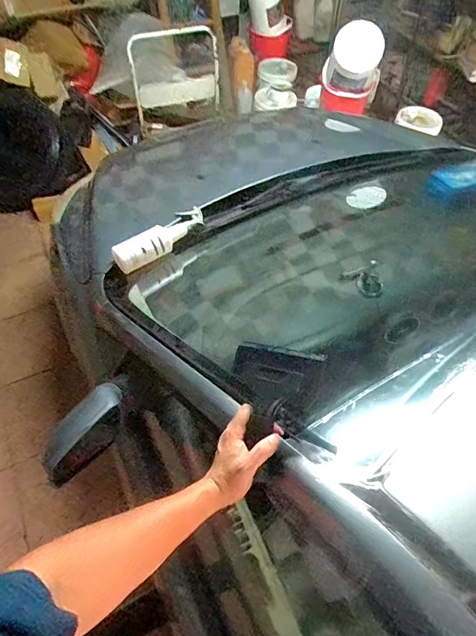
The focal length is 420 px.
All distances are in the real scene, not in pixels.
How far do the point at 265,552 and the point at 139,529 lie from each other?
0.746 meters

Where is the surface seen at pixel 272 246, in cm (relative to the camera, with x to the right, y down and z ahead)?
(23.1, -48.1, 283.3)

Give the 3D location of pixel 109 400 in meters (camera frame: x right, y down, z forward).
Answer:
(-0.271, 0.173, 0.881)

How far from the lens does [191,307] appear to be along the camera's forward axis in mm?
2700

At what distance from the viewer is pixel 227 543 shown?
41.32 inches

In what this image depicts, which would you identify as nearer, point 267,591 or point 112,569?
point 112,569

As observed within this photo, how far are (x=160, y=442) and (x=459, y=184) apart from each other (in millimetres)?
1218

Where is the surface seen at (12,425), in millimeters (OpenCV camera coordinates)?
(-1236, 590, 2291)

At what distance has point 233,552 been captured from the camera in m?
1.044

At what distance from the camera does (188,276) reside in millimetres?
2641

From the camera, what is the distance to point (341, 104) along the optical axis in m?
2.409

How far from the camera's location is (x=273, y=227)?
2834 mm

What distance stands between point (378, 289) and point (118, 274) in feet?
2.534

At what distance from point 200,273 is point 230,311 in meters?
0.336

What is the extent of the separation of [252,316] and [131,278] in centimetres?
167.1

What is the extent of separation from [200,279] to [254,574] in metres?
1.972

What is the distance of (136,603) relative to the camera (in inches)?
61.10

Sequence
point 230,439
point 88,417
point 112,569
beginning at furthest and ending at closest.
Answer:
point 88,417, point 230,439, point 112,569

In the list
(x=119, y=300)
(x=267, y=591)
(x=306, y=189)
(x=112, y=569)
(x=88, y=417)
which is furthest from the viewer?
(x=306, y=189)

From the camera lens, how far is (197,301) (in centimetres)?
279.4

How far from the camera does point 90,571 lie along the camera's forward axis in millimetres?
393

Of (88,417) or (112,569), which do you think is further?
(88,417)
